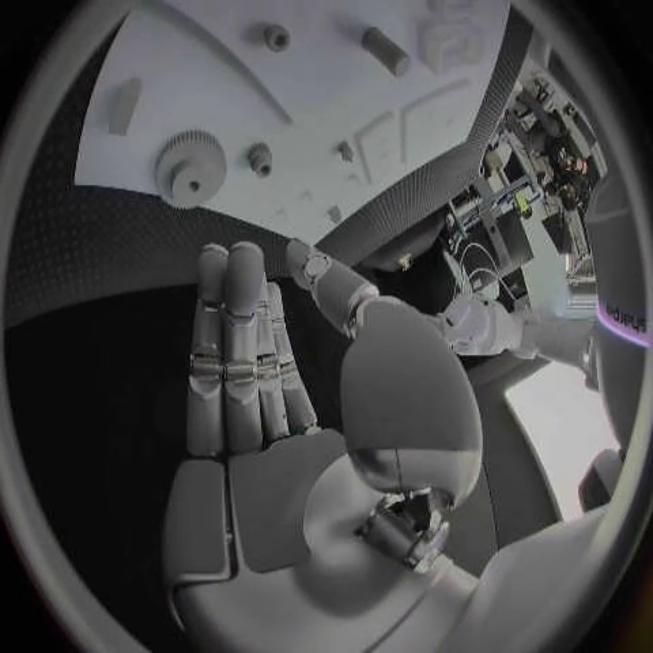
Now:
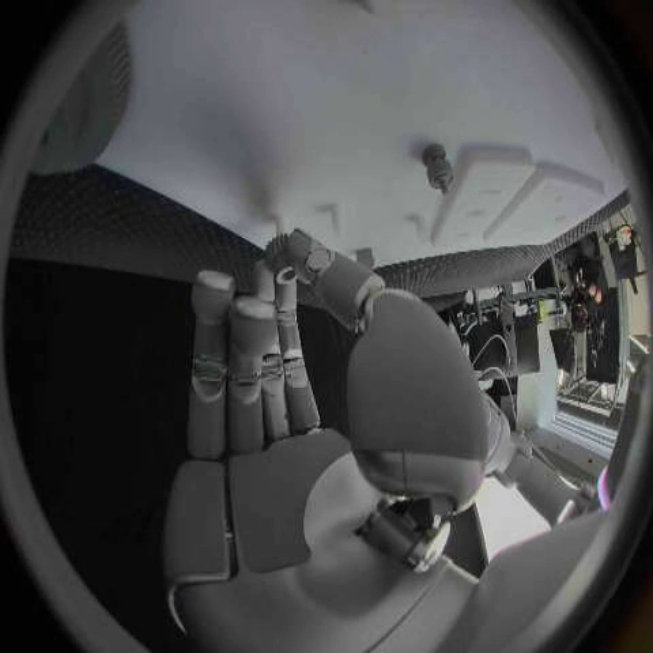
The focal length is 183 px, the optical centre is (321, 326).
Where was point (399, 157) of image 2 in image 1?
[328, 156]
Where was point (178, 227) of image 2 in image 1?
[228, 234]
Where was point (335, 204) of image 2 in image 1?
[309, 190]
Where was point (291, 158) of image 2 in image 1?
[284, 179]
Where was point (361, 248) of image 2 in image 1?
[330, 208]
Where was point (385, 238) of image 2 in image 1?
[341, 195]
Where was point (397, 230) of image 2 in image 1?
[346, 187]
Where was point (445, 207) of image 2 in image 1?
[363, 163]
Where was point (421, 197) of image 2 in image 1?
[348, 166]
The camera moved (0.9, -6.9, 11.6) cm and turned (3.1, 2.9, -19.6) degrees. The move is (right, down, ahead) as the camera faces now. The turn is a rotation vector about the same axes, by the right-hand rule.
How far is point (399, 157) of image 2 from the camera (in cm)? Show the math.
In image 1: (328, 156)
Lens distortion: too large to triangulate
Depth by eye ~ 7.6 cm
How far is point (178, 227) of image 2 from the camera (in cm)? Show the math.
In image 1: (228, 234)
Lens distortion: too large to triangulate
Depth by eye ~ 10.8 cm
